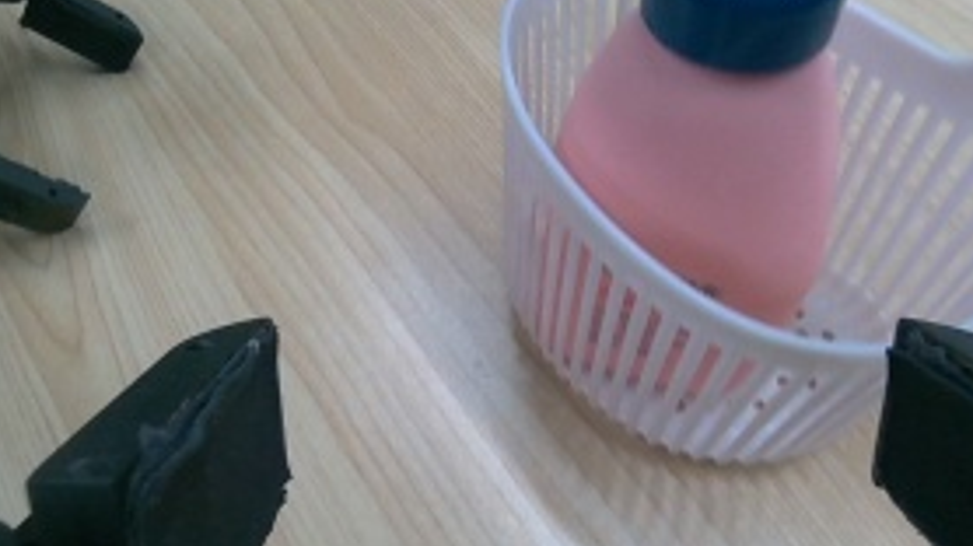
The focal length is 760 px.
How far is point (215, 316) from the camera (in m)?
0.252
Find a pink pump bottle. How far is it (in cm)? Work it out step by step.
Location: (698, 145)
Endpoints: (578, 85), (839, 114)
Span in the image = √((839 - 578)² + (114 - 85)²) = 263 px
Physical span ≈ 5.5 cm
Depth = focal length · physical span / span in the image = 760 · 5.5 / 263 = 15.9 cm
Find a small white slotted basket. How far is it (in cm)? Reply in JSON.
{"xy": [733, 390], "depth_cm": 16.9}
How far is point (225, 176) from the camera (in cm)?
28.4
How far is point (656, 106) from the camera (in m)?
0.152
